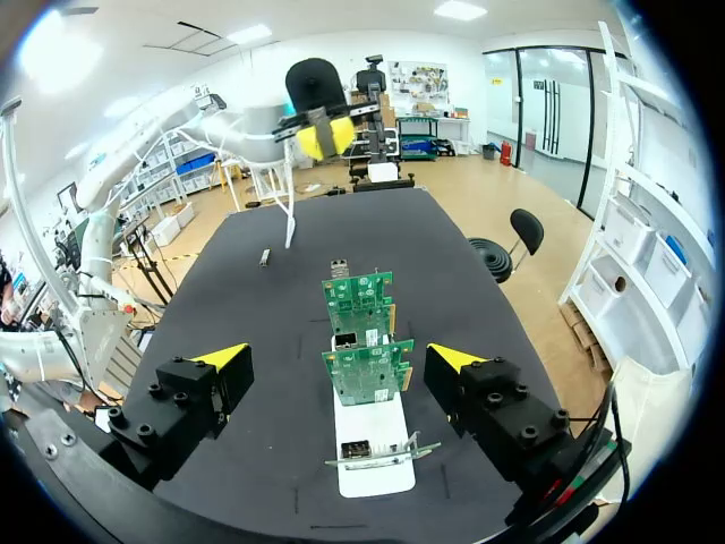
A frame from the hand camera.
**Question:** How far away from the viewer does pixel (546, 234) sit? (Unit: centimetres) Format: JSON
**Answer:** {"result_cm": 165.6}

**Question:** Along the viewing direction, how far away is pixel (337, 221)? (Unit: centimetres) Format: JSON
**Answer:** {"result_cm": 61.0}

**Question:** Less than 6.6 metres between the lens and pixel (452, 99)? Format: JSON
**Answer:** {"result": true}

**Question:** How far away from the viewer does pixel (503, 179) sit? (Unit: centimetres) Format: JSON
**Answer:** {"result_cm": 269.2}

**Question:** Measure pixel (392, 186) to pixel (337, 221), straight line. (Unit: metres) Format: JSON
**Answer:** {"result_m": 1.887}

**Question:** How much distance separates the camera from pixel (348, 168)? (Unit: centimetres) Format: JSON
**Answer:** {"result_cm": 326.6}

